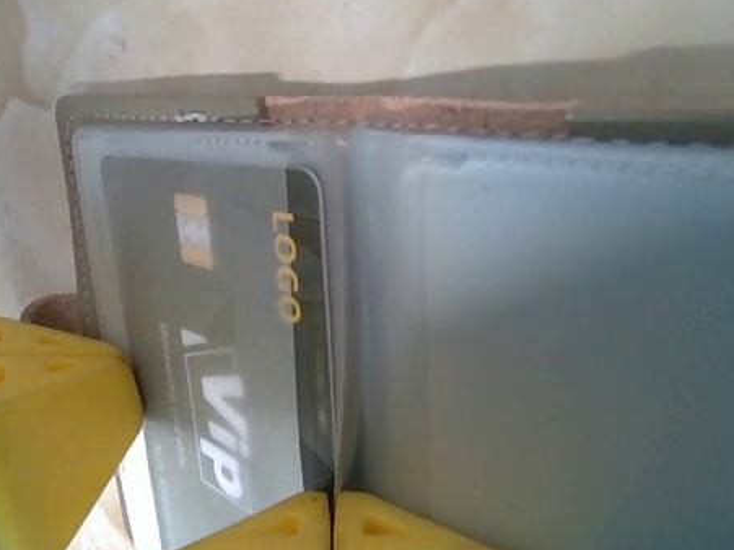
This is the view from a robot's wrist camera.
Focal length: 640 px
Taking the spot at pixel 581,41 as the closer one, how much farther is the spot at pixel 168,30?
Approx. 3.6 cm
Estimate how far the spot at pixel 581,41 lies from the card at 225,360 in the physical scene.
Approx. 6.7 cm
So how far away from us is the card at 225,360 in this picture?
Approx. 10.0 cm
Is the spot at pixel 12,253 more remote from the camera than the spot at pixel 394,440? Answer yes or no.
Yes
